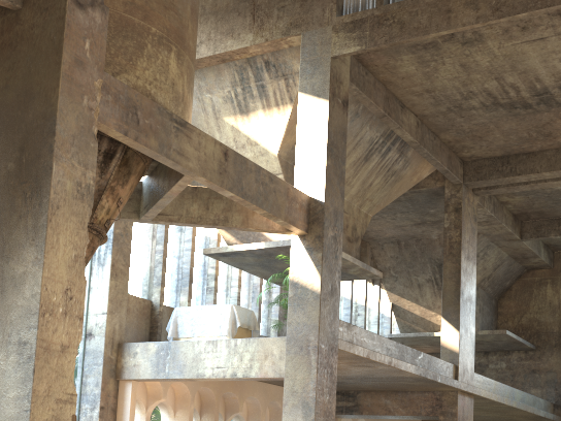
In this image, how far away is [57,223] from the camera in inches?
350

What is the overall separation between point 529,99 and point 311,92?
5.20 m

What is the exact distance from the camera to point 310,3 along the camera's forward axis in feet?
54.6

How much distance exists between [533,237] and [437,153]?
7113mm

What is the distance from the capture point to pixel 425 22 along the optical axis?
1536cm

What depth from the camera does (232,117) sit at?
1815 centimetres

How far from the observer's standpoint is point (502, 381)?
29.5 metres

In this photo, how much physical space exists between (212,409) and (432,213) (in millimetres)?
8657

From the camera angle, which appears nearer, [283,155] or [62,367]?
[62,367]

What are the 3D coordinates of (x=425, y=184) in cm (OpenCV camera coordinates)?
(352, -60, 2272)

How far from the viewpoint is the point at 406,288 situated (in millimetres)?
28270

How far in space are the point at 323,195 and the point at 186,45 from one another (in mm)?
3723

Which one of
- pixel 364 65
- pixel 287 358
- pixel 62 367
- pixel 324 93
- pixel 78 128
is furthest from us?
pixel 364 65

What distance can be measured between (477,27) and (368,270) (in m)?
5.82

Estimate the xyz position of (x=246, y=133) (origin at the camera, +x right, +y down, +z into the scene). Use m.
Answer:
(-0.67, -1.47, 18.15)

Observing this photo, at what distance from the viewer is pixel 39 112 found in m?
9.24

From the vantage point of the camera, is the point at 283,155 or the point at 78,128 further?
the point at 283,155

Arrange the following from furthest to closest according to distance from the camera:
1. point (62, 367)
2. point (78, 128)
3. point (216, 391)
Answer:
point (216, 391) > point (78, 128) > point (62, 367)

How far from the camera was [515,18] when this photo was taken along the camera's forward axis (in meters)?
14.7

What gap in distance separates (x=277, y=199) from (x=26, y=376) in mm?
6829

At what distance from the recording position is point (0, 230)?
9.10 meters

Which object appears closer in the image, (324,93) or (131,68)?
(131,68)

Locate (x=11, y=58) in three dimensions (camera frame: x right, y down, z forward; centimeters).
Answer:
(-282, -158, 968)
